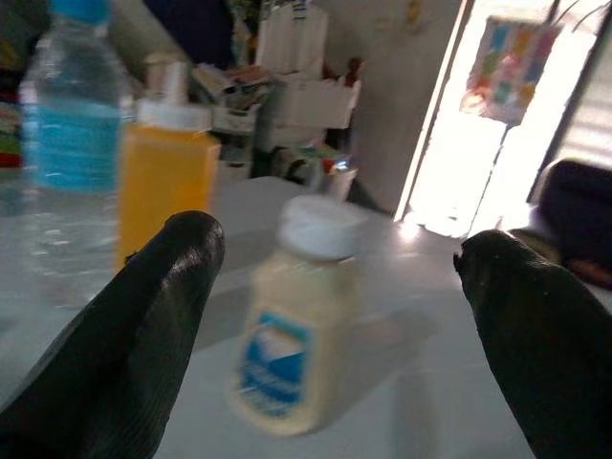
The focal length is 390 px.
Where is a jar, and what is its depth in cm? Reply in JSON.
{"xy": [297, 316], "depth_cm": 19.3}
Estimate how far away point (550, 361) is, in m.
0.07
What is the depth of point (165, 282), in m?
0.07
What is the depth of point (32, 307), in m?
0.28
